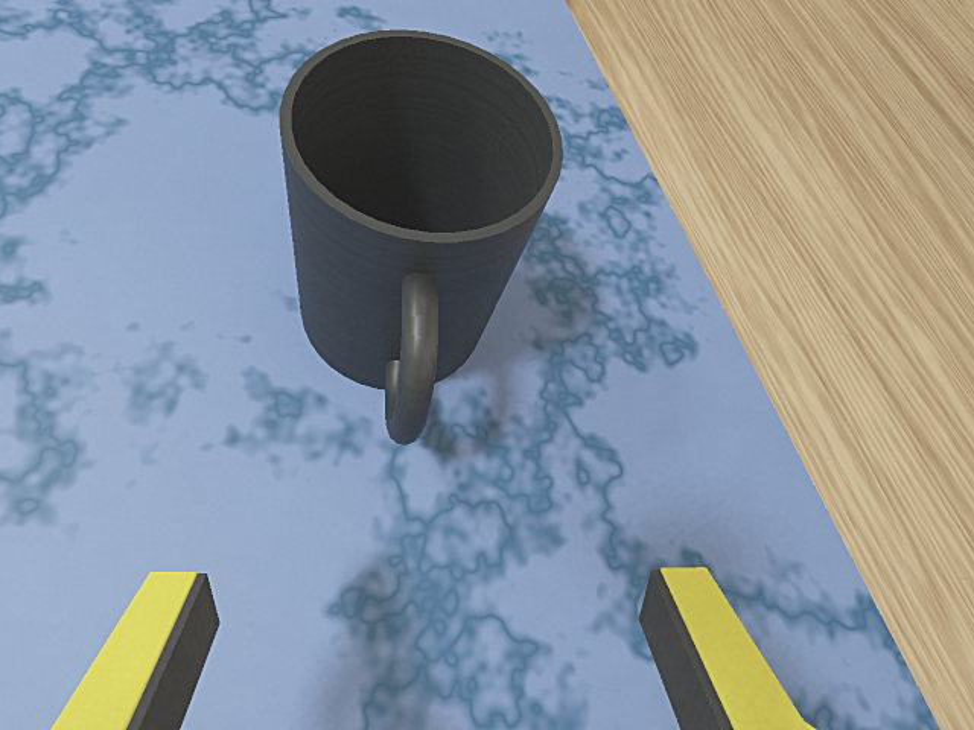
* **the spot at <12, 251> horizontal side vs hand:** left
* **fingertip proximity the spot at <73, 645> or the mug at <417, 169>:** the spot at <73, 645>
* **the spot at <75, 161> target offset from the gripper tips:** left 6 inches; up 2 inches; forward 7 inches
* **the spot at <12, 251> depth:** 9 inches
